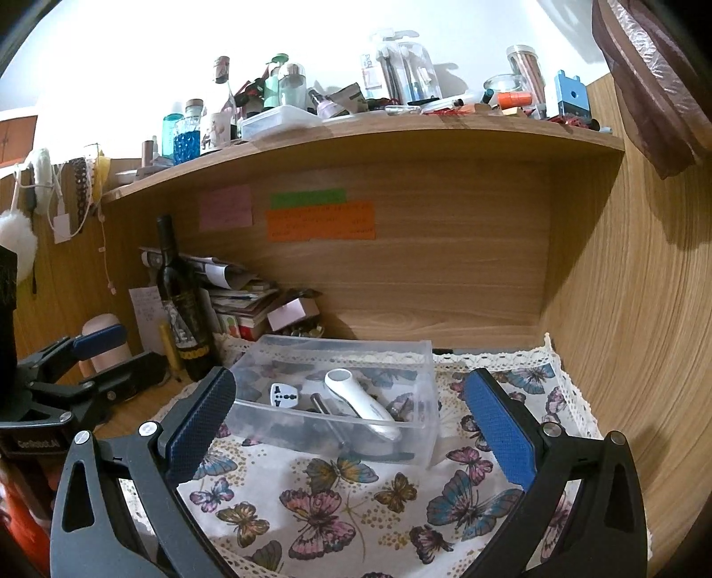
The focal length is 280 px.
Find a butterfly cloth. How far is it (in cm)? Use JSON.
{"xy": [338, 498], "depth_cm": 22.0}
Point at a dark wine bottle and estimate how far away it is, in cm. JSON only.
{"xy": [183, 302], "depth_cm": 38.2}
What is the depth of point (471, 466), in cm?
23.6
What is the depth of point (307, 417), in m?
0.252
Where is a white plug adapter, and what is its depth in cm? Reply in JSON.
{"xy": [285, 395], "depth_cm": 33.8}
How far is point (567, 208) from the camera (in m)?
0.302
